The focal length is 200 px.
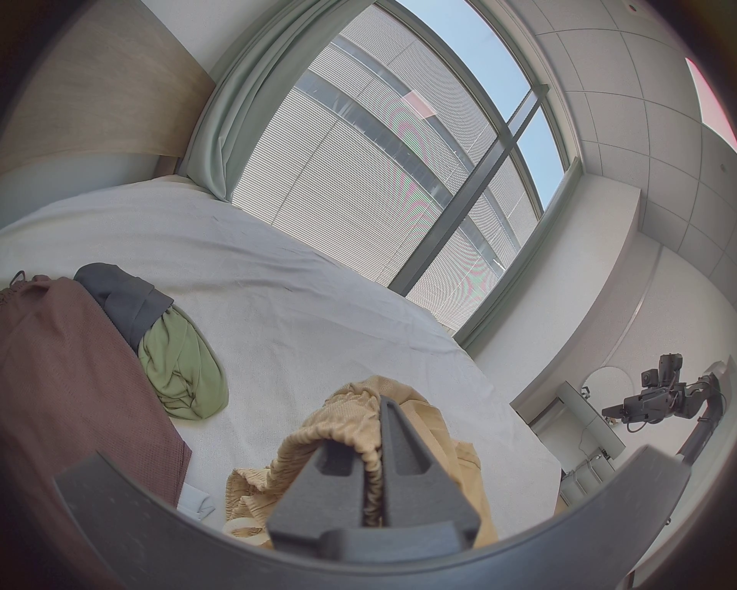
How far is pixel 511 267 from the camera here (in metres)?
1.72

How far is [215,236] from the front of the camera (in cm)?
48.0

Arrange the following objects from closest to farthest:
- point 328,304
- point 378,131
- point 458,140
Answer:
point 328,304
point 378,131
point 458,140

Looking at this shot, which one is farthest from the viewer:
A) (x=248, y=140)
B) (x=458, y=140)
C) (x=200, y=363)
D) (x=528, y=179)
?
(x=528, y=179)

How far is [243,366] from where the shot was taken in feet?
0.85

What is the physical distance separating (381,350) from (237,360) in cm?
40.2

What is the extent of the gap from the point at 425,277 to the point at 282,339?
1355 mm

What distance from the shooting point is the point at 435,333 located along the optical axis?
3.803 feet

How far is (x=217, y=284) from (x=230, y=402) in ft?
0.82

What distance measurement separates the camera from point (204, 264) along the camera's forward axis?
1.176 feet

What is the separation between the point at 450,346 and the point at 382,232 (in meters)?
0.87

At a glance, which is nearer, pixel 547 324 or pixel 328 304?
pixel 328 304

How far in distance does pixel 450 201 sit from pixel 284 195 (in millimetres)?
1192

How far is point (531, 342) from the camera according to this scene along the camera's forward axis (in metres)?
1.51

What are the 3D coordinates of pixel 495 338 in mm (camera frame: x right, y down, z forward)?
(1294, 438, 1786)

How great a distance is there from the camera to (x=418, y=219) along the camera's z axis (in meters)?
1.39

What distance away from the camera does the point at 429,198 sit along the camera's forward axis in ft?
4.36

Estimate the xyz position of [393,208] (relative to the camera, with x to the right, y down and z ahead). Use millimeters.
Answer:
(169, -589, 1277)

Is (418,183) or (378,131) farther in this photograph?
(418,183)

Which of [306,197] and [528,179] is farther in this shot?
[528,179]

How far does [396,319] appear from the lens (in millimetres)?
916

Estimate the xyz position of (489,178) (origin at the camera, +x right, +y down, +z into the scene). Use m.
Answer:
(0.921, -0.888, 1.226)

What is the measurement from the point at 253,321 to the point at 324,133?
107.3cm
